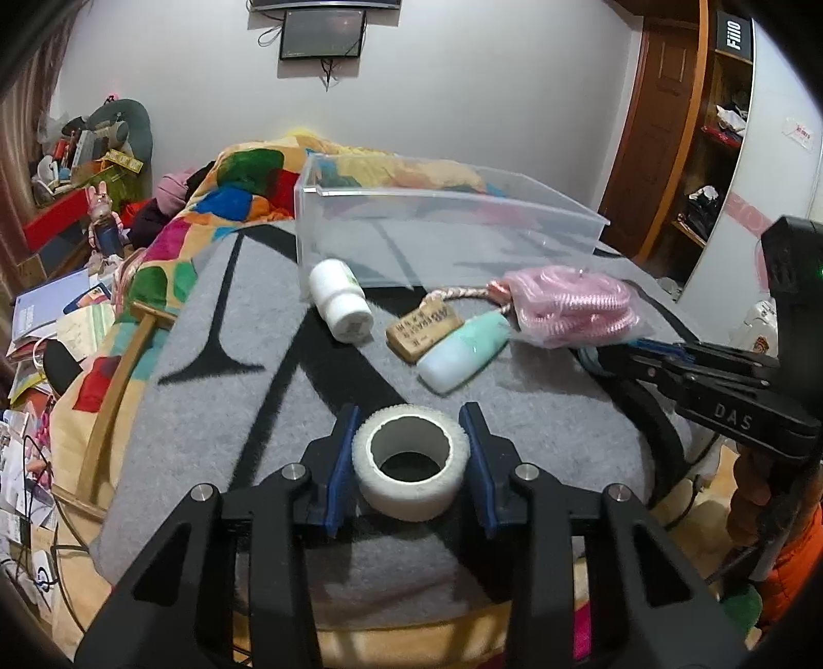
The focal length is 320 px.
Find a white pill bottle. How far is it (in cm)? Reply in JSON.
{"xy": [341, 299], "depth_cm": 17.0}
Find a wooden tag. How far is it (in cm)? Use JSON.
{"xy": [425, 332], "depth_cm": 17.4}
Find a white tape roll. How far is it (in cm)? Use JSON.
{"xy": [410, 466], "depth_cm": 12.0}
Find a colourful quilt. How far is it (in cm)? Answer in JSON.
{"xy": [232, 191], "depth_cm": 55.5}
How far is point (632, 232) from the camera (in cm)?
176.1
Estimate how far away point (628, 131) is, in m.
1.521
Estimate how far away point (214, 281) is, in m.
0.209
